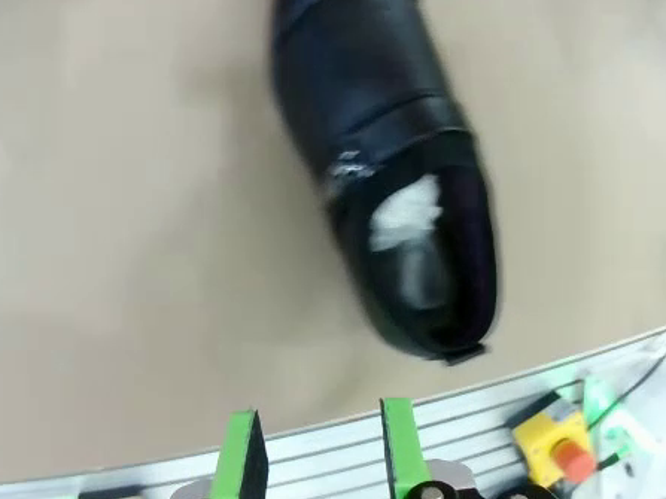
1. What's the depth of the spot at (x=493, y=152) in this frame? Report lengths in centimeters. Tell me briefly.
The spot at (x=493, y=152) appears at a camera distance of 35.1 cm.
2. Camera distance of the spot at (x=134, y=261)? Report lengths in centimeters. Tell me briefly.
The distance from the camera to the spot at (x=134, y=261) is 31.5 cm.
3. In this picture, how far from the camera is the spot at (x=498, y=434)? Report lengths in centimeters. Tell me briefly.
The spot at (x=498, y=434) sits 58.4 cm from the camera.
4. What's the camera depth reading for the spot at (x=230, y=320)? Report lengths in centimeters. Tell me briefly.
The spot at (x=230, y=320) lies at roughly 33.7 cm from the camera.
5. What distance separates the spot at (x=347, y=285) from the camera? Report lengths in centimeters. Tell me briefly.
From the lens, the spot at (x=347, y=285) is about 35.0 cm away.
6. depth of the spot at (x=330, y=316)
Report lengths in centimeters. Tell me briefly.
From where the picture was taken, the spot at (x=330, y=316) is about 35.2 cm away.
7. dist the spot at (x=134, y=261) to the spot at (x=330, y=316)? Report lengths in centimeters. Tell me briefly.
The spot at (x=330, y=316) lies at a distance from the spot at (x=134, y=261) of about 13.0 cm.
